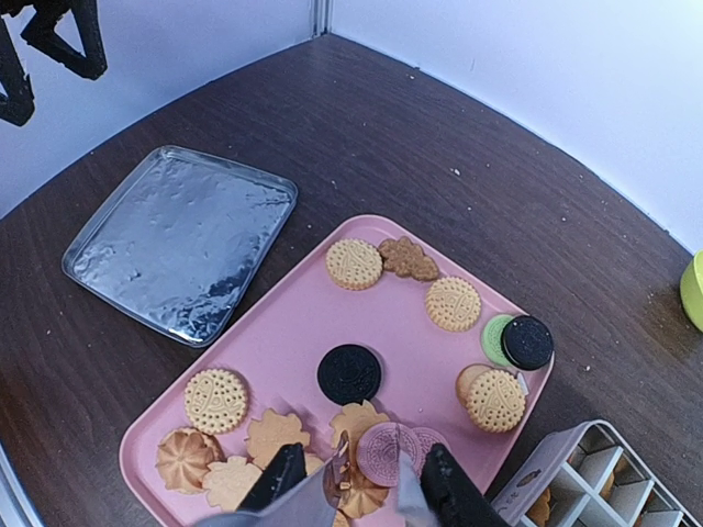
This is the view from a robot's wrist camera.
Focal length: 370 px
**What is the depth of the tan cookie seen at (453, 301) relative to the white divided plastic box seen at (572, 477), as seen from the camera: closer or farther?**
Farther.

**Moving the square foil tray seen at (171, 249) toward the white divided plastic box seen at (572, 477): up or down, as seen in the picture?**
Down.

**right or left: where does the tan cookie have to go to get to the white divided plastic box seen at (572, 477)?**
Right.

